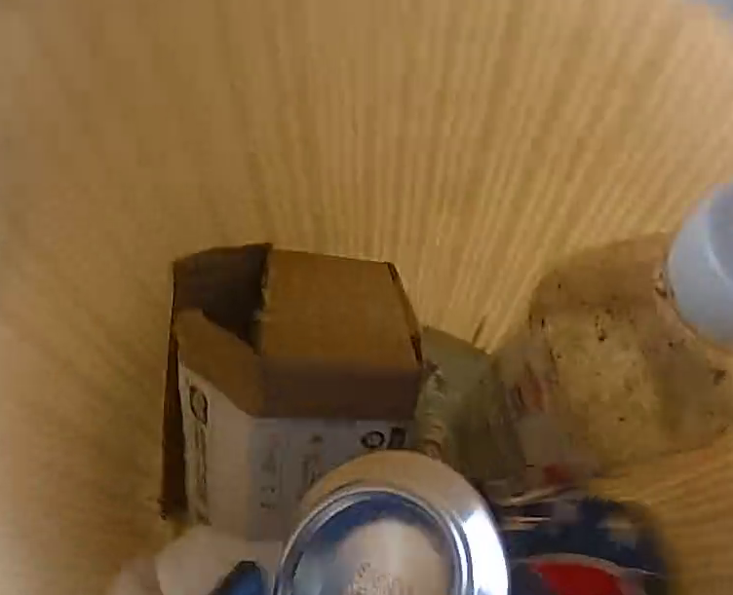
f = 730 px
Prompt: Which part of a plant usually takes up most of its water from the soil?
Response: The roots

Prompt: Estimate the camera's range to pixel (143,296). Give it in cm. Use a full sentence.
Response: From the lens, pixel (143,296) is about 21.8 centimeters away.

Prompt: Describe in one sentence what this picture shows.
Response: An open cardboard box, a shiny metal can, a clear bottle and other discarded-looking items lie together against a light brown, wood-grained surface.

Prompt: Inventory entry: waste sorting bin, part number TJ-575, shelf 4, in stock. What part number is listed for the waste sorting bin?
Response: The part number listed is TJ-575.

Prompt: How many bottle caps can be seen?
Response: One

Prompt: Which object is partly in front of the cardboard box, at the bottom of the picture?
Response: A shiny silver can is partly in front of the box.

